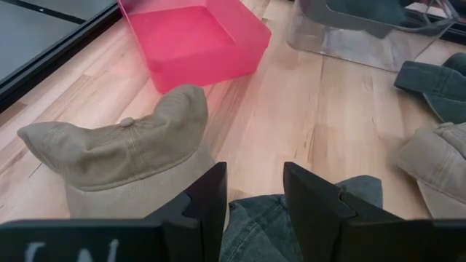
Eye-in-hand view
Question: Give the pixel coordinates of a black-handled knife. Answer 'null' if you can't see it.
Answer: null

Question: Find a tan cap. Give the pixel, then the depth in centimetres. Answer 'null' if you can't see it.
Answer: (x=124, y=157), 19.9 cm

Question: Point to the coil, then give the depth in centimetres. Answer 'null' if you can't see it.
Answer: null

